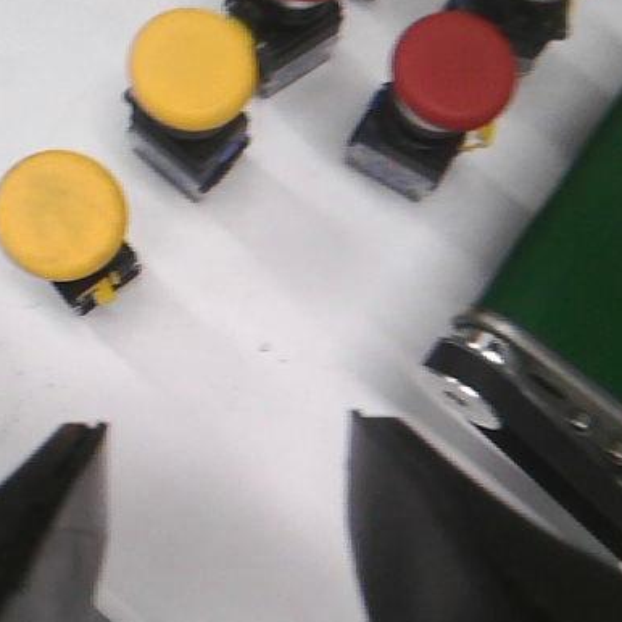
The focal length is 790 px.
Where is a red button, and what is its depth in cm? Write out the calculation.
Location: (453, 58)
Edge pixels: (393, 71), (514, 71)
Size in the image = 514 - 393 = 121 px
Physical size ≈ 3.7 cm
Depth = focal length · physical size / size in the image = 790 · 3.7 / 121 = 24.2 cm
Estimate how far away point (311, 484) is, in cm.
28.7
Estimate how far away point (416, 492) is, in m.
0.096
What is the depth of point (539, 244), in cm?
24.0
